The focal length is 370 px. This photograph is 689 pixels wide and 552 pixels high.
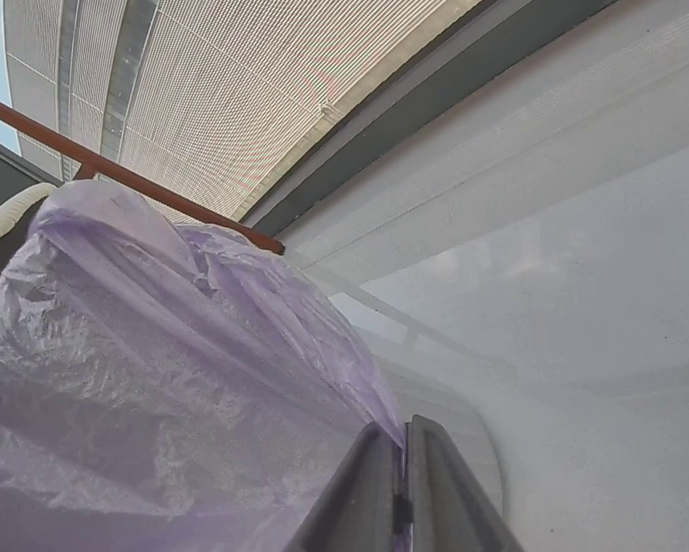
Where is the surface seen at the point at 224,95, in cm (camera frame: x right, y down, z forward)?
(-22.9, -32.3, 62.1)

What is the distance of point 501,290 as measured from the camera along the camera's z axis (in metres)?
0.251

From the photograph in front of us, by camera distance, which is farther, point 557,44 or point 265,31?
point 265,31

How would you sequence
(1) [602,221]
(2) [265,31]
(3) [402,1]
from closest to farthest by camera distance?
(1) [602,221] < (3) [402,1] < (2) [265,31]

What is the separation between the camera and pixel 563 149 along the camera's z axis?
0.244m

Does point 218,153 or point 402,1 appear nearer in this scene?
point 402,1

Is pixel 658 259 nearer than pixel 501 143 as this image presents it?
Yes

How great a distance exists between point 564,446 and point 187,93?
772 millimetres

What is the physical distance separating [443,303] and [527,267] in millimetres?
80

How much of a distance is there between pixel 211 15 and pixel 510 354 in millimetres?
607

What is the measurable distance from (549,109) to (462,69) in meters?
0.139

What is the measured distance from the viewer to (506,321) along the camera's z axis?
0.779 feet

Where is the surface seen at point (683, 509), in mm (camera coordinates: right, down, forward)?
(144, 111, 107)

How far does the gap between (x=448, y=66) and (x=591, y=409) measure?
375mm

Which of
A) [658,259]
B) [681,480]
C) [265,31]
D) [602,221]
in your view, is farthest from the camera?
[265,31]

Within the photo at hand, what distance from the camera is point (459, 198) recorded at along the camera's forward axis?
0.333 metres

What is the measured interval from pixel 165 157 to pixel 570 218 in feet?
2.920

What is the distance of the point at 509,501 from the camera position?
185mm

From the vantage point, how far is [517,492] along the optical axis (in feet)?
0.600

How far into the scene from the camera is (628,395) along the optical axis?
15.1 centimetres

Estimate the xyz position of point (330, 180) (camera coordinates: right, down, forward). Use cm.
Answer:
(-2.5, -15.7, 59.9)

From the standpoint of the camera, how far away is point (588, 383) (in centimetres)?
17.3

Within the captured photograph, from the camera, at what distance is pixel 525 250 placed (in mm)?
245
